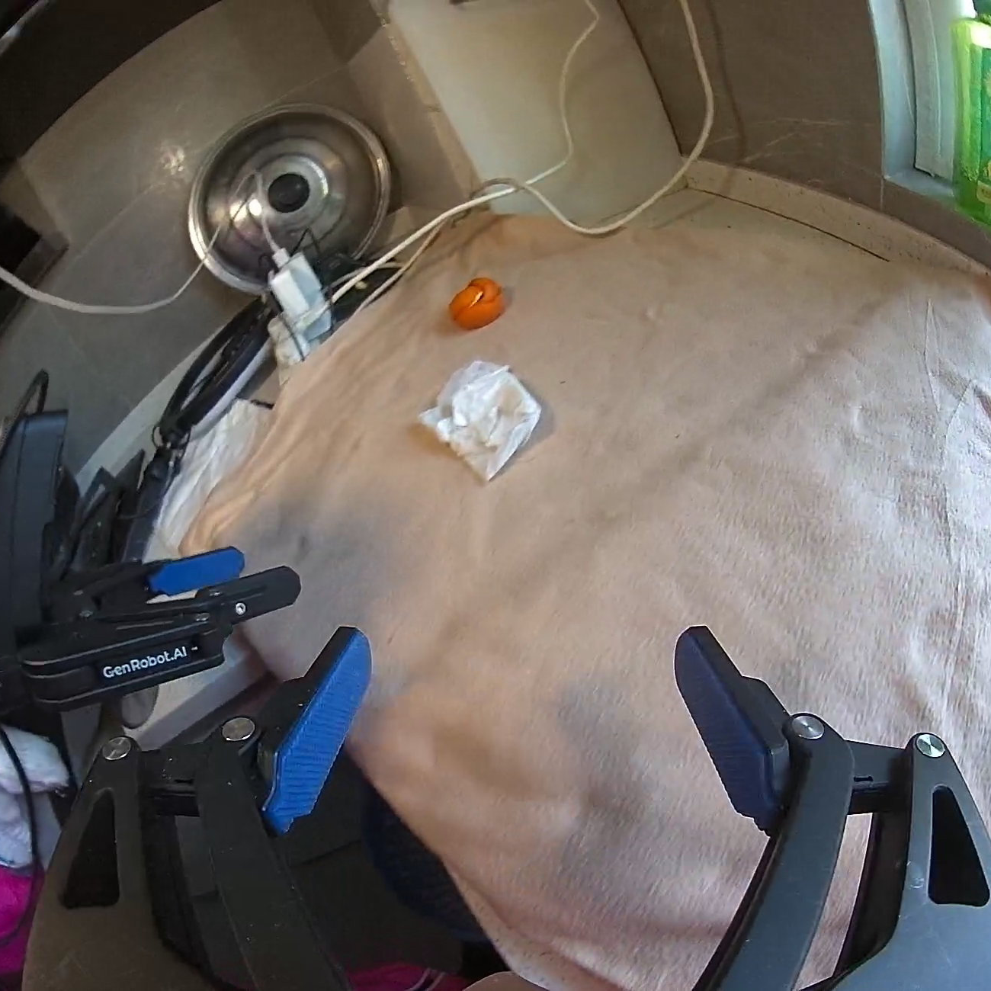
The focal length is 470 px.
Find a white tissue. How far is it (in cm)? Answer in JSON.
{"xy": [487, 414], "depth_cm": 28.3}
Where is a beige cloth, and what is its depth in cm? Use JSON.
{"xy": [822, 456], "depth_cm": 20.0}
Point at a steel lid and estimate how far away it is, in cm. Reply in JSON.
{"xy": [305, 170], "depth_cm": 46.5}
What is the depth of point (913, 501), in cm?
16.6
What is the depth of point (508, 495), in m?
0.256
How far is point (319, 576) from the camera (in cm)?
26.6
